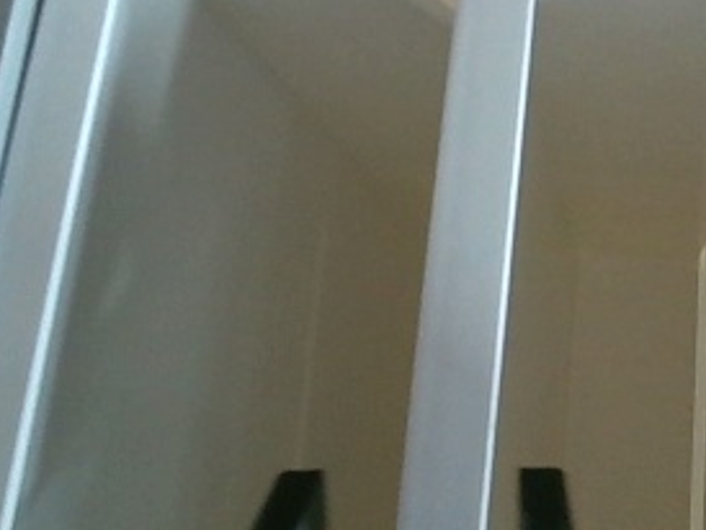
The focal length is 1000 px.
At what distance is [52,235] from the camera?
0.156 metres

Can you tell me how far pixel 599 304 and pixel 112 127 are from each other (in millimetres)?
316

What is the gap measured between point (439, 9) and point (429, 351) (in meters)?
0.090

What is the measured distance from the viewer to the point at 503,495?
15.3 centimetres

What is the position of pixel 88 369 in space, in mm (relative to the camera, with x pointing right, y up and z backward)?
(-42, -16, -172)

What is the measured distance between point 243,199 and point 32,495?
8.8 centimetres

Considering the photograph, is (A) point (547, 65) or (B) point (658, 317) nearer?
(A) point (547, 65)

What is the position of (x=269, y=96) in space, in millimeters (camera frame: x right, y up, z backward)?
(-19, 40, -236)

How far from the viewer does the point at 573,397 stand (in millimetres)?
441

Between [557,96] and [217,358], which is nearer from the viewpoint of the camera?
[217,358]

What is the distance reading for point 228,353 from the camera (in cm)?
22.8

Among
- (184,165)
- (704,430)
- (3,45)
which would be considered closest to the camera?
(3,45)

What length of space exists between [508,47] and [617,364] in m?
0.316

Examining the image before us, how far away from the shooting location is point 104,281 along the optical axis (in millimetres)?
173

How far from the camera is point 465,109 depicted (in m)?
0.148

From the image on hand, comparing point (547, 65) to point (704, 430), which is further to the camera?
point (704, 430)

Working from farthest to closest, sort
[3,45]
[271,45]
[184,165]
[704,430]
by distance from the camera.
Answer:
1. [704,430]
2. [271,45]
3. [184,165]
4. [3,45]

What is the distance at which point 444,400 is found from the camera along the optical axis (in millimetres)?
140

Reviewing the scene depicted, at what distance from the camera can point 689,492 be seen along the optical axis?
0.422 metres

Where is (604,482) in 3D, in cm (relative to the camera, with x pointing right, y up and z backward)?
(11.0, -9.4, -43.6)

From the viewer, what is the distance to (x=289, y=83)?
9.67 inches

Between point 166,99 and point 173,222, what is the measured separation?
0.024 m

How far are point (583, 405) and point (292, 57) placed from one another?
0.264 m
